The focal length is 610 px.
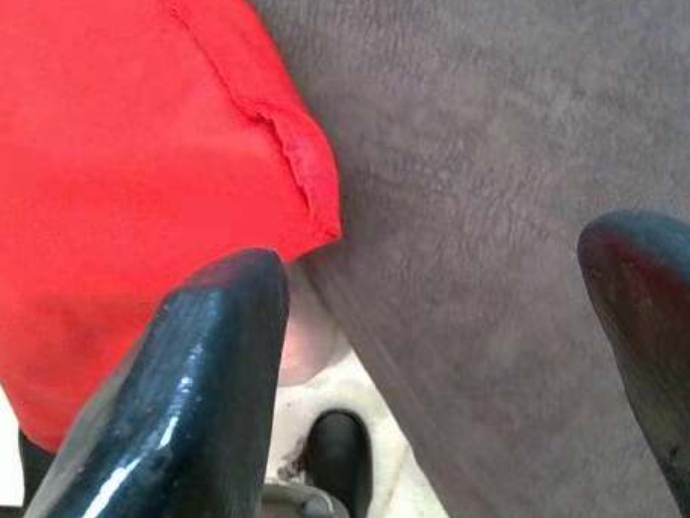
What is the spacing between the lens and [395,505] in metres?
0.660

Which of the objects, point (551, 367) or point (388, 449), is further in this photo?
point (388, 449)

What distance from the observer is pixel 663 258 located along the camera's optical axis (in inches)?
2.84

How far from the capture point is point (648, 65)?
0.201 m

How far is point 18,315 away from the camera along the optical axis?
0.812 ft

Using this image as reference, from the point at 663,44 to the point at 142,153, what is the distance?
0.182 m

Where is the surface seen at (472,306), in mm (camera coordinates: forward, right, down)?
(216, 46, 17)

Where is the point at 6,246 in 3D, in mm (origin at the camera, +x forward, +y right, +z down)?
(231, -126, -5)

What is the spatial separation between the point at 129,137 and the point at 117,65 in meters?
0.029

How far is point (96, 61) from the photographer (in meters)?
0.221

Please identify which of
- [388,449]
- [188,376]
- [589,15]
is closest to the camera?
[188,376]

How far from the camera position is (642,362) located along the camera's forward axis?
82 millimetres

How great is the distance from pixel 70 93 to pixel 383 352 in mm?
150

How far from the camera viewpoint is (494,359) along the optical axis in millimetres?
217

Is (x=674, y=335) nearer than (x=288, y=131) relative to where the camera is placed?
Yes

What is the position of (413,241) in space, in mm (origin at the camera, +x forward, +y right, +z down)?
(220, 25, -6)

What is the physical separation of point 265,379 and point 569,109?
166 millimetres

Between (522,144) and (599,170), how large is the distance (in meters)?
0.027

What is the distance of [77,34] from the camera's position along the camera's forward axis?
22.4 centimetres

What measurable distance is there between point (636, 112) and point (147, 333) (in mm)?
189

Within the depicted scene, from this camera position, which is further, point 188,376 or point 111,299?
point 111,299

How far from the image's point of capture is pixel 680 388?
71mm

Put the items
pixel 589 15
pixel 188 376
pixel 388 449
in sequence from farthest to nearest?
pixel 388 449, pixel 589 15, pixel 188 376
